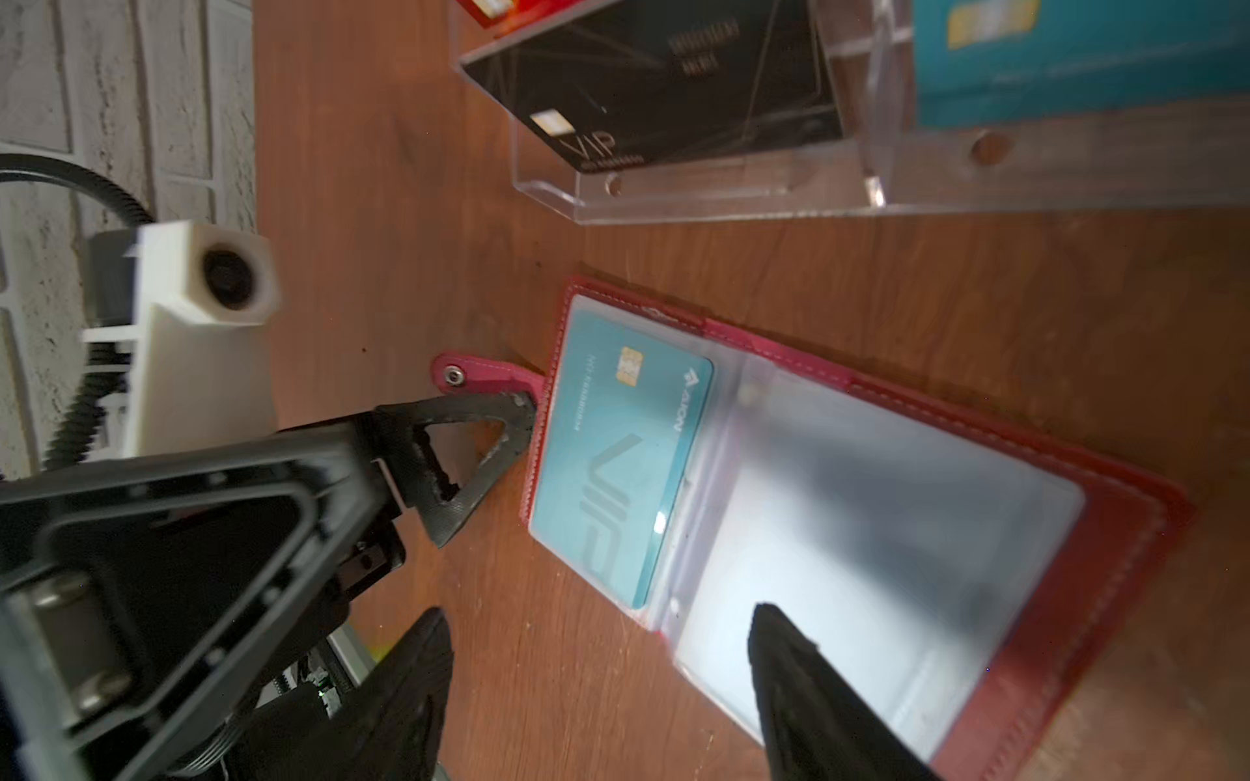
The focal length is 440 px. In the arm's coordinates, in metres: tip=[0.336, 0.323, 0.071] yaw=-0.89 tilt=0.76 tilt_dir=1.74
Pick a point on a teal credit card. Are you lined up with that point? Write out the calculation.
Teal credit card: pixel (631, 383)
Going straight down, the gripper lands at: (702, 541)
Offset right in the picture ≈ -0.027 m
Offset up in the picture ≈ 0.043 m
Picture right, in the arm's axes = (cos(yaw), sin(yaw)) = (cos(-0.89), sin(-0.89)) = (0.629, -0.777)
Picture up, in the arm's axes = (-sin(yaw), cos(yaw)) = (0.777, 0.629)
Move = offset right * picture right + offset up * picture up = -0.027 * (0.629, -0.777) + 0.043 * (0.777, 0.629) = (0.016, 0.048) m
Goal = tip + move = (0.336, 0.323) + (0.016, 0.048) = (0.352, 0.371) m
Distance to move = sqrt(0.016^2 + 0.048^2) = 0.051 m
Lined up (within 0.02 m)? 0.051 >= 0.02, so no
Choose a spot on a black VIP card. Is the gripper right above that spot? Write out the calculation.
Black VIP card: pixel (635, 82)
Going straight down, the gripper lands at: (702, 541)
Offset right in the picture ≈ -0.008 m
Offset up in the picture ≈ 0.114 m
Picture right, in the arm's axes = (cos(yaw), sin(yaw)) = (cos(-0.89), sin(-0.89)) = (0.629, -0.777)
Picture up, in the arm's axes = (-sin(yaw), cos(yaw)) = (0.777, 0.629)
Move = offset right * picture right + offset up * picture up = -0.008 * (0.629, -0.777) + 0.114 * (0.777, 0.629) = (0.084, 0.078) m
Goal = tip + move = (0.336, 0.323) + (0.084, 0.078) = (0.420, 0.401) m
Distance to move = sqrt(0.084^2 + 0.078^2) = 0.115 m
Lined up (within 0.02 m)? 0.115 >= 0.02, so no
